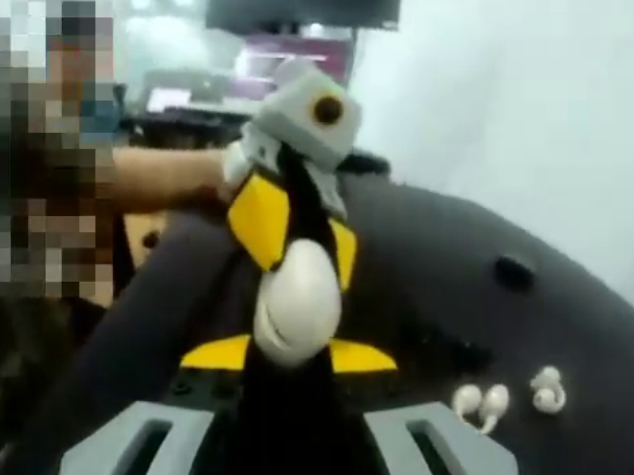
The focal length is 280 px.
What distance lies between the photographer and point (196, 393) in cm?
6.7

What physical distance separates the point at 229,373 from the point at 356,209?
13.21 inches

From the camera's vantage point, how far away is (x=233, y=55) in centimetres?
210.6

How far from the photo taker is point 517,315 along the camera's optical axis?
19.3 cm

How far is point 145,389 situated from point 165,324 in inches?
1.66

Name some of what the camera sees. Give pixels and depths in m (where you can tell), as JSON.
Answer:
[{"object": "charging case", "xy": [296, 295], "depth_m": 0.104}, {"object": "small dark knob", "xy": [513, 273], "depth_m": 0.263}, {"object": "worktop", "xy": [584, 342]}]

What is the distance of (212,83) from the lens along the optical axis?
2.159 metres

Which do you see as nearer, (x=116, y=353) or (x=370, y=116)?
(x=116, y=353)

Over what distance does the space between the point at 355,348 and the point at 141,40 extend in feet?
9.875

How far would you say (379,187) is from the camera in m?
0.604

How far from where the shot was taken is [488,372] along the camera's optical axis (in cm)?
13.0

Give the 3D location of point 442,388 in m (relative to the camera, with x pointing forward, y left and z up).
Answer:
(0.118, -0.064, -0.076)

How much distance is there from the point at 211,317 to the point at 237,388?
0.072m

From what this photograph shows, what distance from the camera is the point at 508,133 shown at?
61.7 centimetres

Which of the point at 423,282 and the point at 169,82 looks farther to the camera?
the point at 169,82

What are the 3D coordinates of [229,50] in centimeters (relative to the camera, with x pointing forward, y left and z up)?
(207.5, 76.9, 168.6)

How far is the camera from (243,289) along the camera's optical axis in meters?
0.168

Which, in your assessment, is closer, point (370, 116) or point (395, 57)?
point (395, 57)
